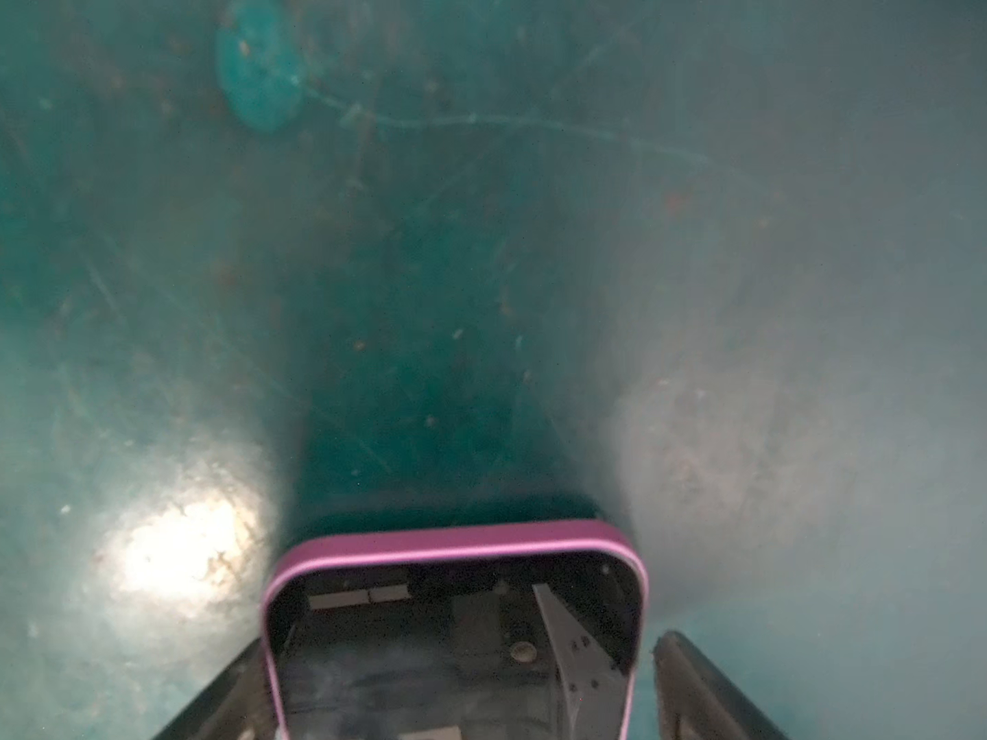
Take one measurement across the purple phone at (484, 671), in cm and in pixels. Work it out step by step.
True size ~ 6.8 cm
Endpoints: (268, 671), (634, 671)
Apparent size = 634 - 268 = 366 px
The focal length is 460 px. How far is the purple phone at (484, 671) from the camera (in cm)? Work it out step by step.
Depth = focal length * true size / apparent size = 460 * 6.8 / 366 = 8.5 cm
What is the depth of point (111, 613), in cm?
8.7
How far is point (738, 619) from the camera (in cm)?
10.6
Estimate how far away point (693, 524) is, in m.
0.096
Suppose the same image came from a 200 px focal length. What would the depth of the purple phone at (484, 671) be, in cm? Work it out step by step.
Depth = focal length * true size / apparent size = 200 * 6.8 / 366 = 3.7 cm
